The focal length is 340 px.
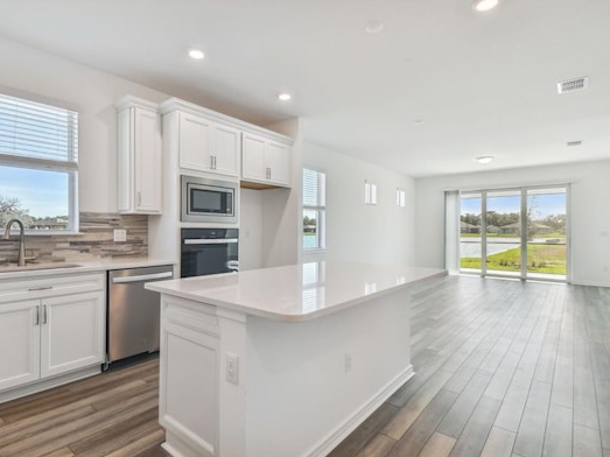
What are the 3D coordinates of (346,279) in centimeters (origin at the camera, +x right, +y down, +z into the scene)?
(26, 33, 217)

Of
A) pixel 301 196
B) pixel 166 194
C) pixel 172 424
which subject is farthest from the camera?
pixel 301 196

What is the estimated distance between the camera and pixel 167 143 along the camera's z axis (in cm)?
329

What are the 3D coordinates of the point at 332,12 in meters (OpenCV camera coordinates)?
(0.19, -1.50, 2.37)

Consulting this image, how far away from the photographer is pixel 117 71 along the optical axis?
3162 millimetres

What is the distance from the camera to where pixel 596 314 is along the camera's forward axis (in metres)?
5.09

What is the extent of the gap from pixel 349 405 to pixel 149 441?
1.20m

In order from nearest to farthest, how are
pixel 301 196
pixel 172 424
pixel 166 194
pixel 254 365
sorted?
pixel 254 365, pixel 172 424, pixel 166 194, pixel 301 196

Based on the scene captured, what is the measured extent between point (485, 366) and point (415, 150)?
14.5ft

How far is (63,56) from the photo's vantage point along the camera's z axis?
288 centimetres

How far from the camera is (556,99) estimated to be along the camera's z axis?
4052 millimetres

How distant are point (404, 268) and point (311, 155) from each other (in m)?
3.76

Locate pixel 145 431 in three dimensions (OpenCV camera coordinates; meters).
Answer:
(-0.97, 1.24, 1.97)

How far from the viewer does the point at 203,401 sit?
1612mm

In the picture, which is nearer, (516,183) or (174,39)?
(174,39)

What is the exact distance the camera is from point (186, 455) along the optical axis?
5.67ft

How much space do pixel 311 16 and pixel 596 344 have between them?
429cm

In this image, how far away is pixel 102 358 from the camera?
8.81 ft

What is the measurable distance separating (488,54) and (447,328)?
297cm

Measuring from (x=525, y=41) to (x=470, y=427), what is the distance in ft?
9.48

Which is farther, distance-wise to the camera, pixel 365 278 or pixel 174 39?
pixel 174 39

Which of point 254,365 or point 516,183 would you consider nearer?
point 254,365

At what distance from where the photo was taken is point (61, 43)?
8.78 feet
